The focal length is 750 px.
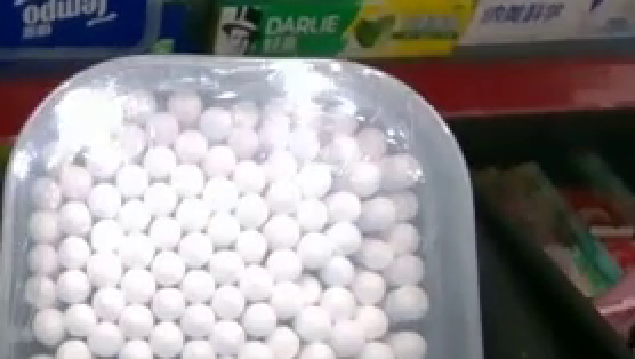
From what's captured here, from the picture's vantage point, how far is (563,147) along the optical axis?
1.198m

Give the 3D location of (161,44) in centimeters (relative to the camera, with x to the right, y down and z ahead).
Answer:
(-10.0, -8.5, 46.5)

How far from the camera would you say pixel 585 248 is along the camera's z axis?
1.065 meters

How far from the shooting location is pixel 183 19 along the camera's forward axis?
475 mm

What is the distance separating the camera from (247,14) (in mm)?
486

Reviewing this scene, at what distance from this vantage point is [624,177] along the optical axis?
1.222 meters

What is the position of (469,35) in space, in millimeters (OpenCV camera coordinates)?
(105, -105, 588)

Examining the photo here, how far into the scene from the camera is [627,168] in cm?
123.5

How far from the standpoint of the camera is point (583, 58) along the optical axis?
625 millimetres

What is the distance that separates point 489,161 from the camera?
1152 millimetres

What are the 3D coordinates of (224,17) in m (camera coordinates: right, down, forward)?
(-0.061, -0.103, 0.481)

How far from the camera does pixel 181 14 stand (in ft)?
1.532
